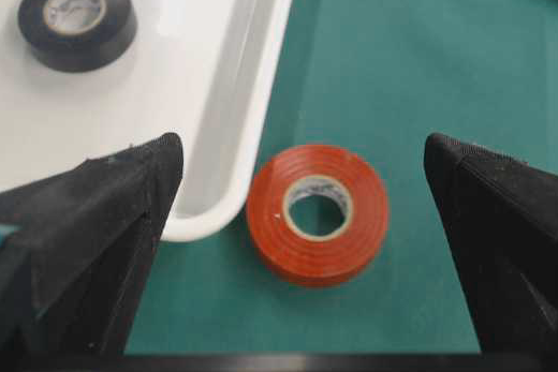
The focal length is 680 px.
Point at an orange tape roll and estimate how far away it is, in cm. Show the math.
Location: (309, 261)
Opposite edges: (317, 145), (317, 286)
Size in pixels = 286 - 145 = 141 px
True size ≈ 7.6 cm
Depth = focal length * true size / size in pixels = 680 * 7.6 / 141 = 36.7 cm
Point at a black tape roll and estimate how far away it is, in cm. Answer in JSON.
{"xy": [77, 19], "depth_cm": 41.7}
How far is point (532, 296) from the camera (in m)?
0.13
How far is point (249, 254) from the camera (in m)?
0.36
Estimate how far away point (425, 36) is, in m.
0.43
